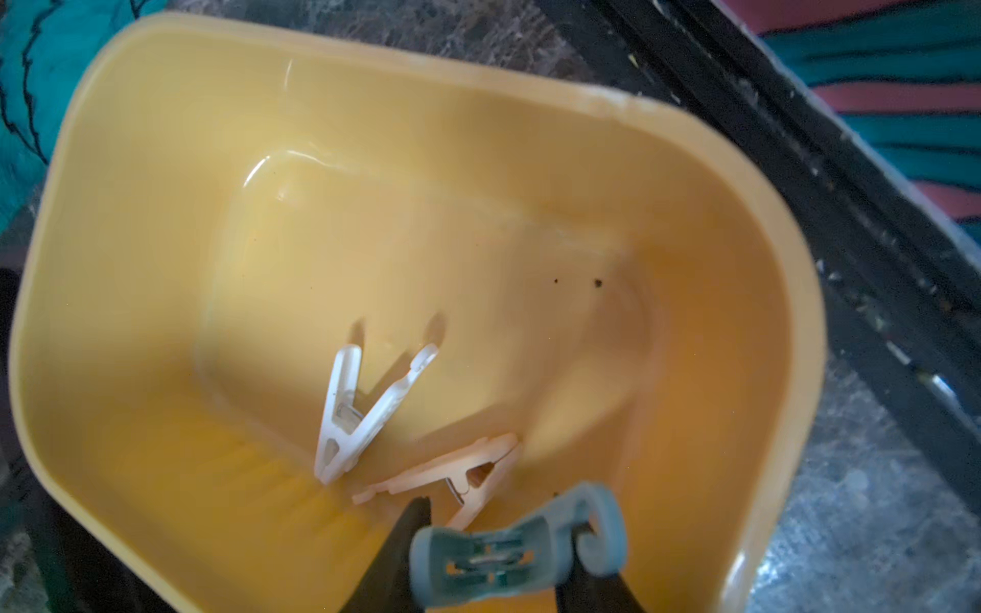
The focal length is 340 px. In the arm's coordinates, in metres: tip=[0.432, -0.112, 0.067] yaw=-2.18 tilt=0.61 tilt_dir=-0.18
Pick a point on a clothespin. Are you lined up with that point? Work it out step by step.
Clothespin: at (475, 467)
Where the gripper would land if lowered straight down: (488, 511)
Error right in the image: about -0.018 m
Error up in the image: about -0.004 m
Image right, in the arm's axes = (cos(yaw), sin(yaw)) = (cos(-2.18), sin(-2.18)) = (-0.572, -0.820)
Image up, in the arm's axes = (-sin(yaw), cos(yaw)) = (0.820, -0.572)
Move = error right * image right + error up * image up = -0.018 * (-0.572, -0.820) + (-0.004) * (0.820, -0.572) = (0.007, 0.017) m
New position = tip + move = (0.432, -0.112) + (0.007, 0.017) = (0.439, -0.095) m
Distance to move = sqrt(0.007^2 + 0.017^2) = 0.018 m
Lined up (within 0.02 m)? 0.018 < 0.02, so yes
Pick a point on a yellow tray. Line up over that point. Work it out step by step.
Yellow tray: at (301, 194)
Where the gripper would land if lowered straight down: (488, 511)
Error right in the image: about -0.110 m
Error up in the image: about 0.112 m
Image right, in the arm's axes = (cos(yaw), sin(yaw)) = (cos(-2.18), sin(-2.18)) = (-0.572, -0.820)
Image up, in the arm's axes = (-sin(yaw), cos(yaw)) = (0.820, -0.572)
Move = error right * image right + error up * image up = -0.110 * (-0.572, -0.820) + 0.112 * (0.820, -0.572) = (0.155, 0.026) m
New position = tip + move = (0.432, -0.112) + (0.155, 0.026) = (0.587, -0.086) m
Distance to move = sqrt(0.155^2 + 0.026^2) = 0.157 m
Lined up before the move (within 0.02 m)? 0.157 >= 0.02, so no
